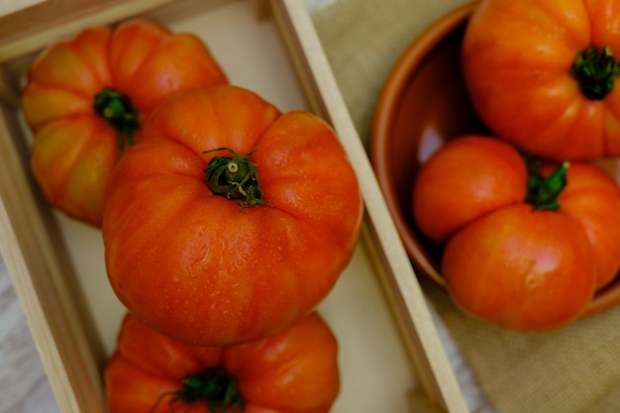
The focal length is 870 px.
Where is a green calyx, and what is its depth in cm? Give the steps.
Position in the image: (118, 115)
Opposite edges: (104, 88), (132, 145)
Span in the image = √((132 - 104)² + (145 - 88)²) = 64 px
Physical span ≈ 2.5 cm
Depth = focal length · physical span / span in the image = 870 · 2.5 / 64 = 34.0 cm
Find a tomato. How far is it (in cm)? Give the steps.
Position in the image: (229, 217)
Opposite edges: (128, 308), (330, 128)
Span in the image = √((330 - 128)² + (308 - 128)²) = 271 px
Physical span ≈ 9.1 cm
Depth = focal length · physical span / span in the image = 870 · 9.1 / 271 = 29.2 cm
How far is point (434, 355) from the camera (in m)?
0.328
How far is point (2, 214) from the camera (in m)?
0.320
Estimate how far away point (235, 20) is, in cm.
40.9
